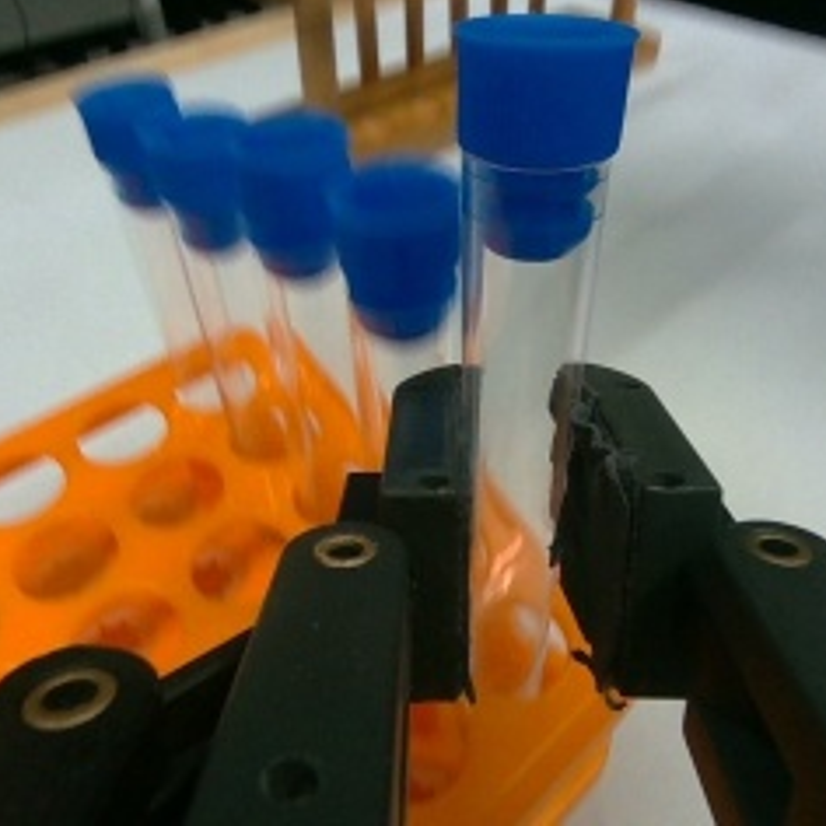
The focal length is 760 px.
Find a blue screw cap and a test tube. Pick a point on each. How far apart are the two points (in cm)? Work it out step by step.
Blue screw cap: at (190, 145), depth ~ 11.2 cm
Test tube: at (544, 64), depth ~ 5.8 cm
Difference across the image ~ 4.7 cm
Depth difference = 11.2 - 5.8 = 5.4 cm
Total distance = sqrt(difference across the image**2 + depth difference**2) = sqrt(4.7**2 + 5.4**2) = 7.2 cm
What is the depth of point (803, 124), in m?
0.379
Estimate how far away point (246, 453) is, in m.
0.153
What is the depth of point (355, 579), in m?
0.069
